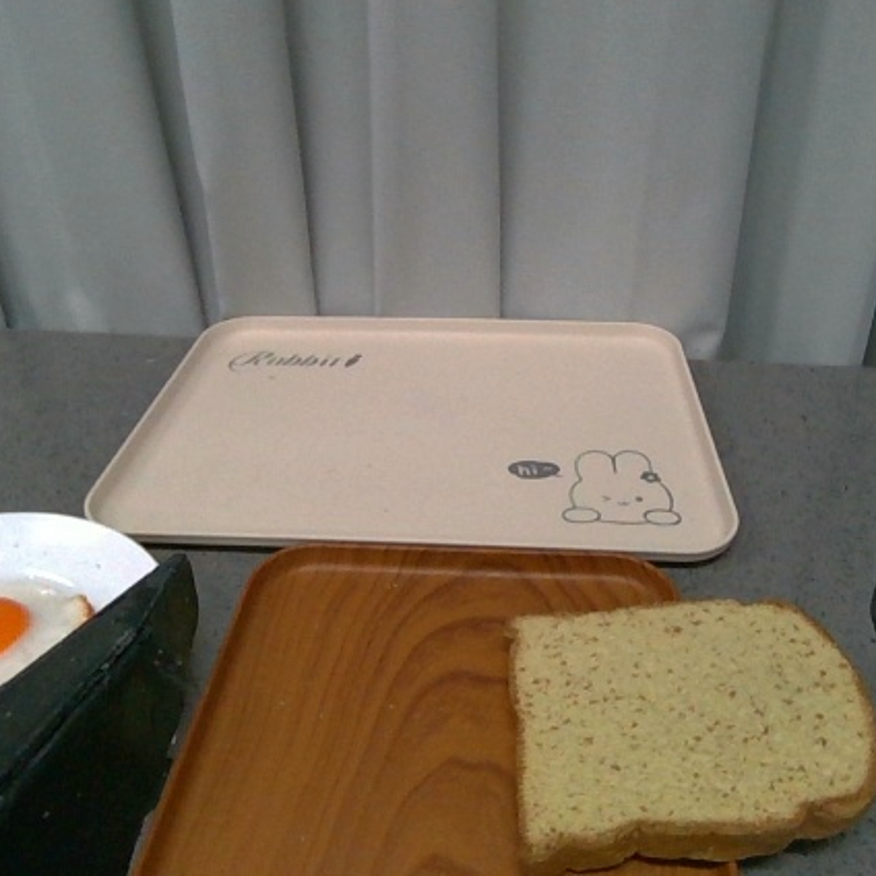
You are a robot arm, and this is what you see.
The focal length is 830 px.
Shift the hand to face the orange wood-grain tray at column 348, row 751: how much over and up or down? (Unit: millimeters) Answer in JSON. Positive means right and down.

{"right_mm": -53, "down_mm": 241}

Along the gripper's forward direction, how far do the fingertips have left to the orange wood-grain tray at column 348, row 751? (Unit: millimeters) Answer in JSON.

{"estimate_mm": 151}

